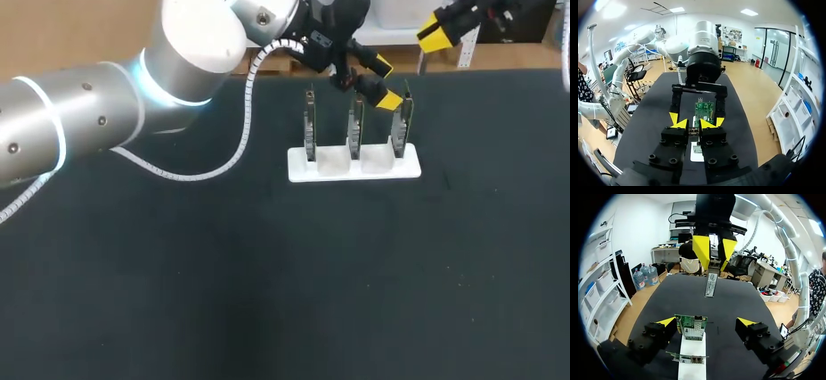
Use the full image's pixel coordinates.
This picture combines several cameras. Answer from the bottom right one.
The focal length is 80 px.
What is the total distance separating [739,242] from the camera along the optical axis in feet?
7.784

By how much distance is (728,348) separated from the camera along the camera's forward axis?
0.215 m

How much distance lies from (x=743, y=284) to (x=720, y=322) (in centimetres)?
40.2

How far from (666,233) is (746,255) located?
9.678 feet

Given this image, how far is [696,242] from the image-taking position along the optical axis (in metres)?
0.084

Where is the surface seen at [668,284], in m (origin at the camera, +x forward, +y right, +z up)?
(0.481, -0.241, 0.030)

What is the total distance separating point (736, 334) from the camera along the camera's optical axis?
0.853 feet

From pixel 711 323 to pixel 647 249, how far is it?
2.639m

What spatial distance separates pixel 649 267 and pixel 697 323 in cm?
191.9

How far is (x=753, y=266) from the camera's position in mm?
2335

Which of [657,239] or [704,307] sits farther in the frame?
[657,239]

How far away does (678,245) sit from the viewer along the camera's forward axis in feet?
7.128

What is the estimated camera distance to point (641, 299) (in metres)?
1.253

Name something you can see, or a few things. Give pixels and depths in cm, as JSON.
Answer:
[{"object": "optical module", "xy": [710, 283], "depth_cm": 10.6}]

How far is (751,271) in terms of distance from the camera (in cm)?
249.6

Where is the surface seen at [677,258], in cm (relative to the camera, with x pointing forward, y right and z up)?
(285.9, -109.5, 114.9)

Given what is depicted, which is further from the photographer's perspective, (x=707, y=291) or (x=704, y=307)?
(x=704, y=307)
